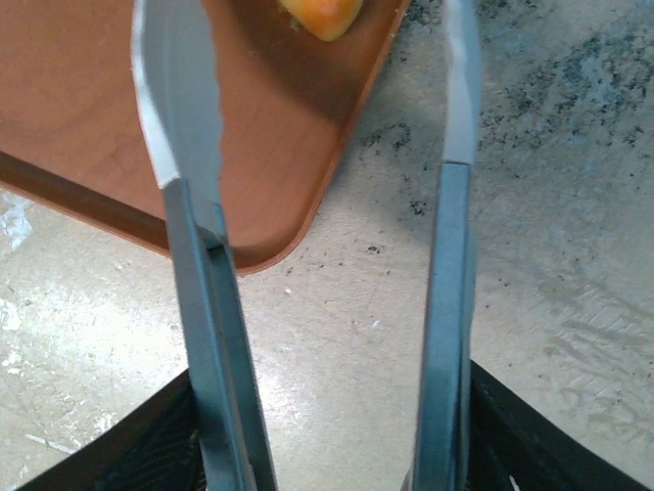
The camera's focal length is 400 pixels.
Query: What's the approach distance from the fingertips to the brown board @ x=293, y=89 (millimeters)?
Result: About 101 millimeters
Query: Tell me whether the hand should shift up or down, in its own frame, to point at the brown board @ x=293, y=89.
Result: Up
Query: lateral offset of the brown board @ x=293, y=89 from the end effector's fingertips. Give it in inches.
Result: Left by 0.6 inches
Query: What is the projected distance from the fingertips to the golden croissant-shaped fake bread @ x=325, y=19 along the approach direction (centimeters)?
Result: About 9.4 centimeters
